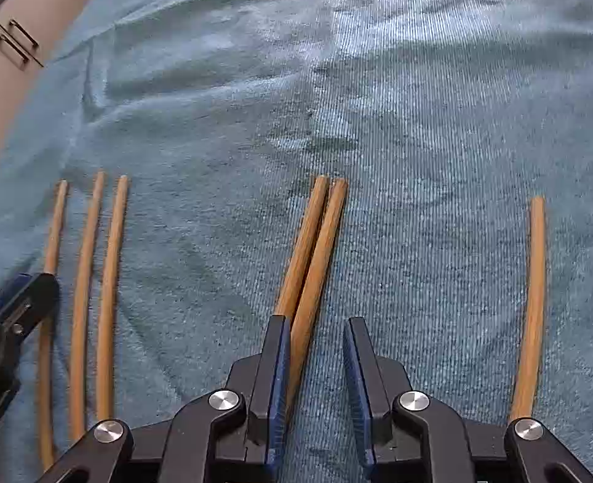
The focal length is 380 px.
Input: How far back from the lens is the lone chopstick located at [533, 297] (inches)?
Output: 4.3 in.
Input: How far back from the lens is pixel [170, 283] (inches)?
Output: 6.2 in.
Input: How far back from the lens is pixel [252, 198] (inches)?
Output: 6.3 in.
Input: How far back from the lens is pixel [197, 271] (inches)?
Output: 6.1 in.
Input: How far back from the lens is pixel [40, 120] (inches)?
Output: 9.9 in.
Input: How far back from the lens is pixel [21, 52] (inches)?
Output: 28.4 in.
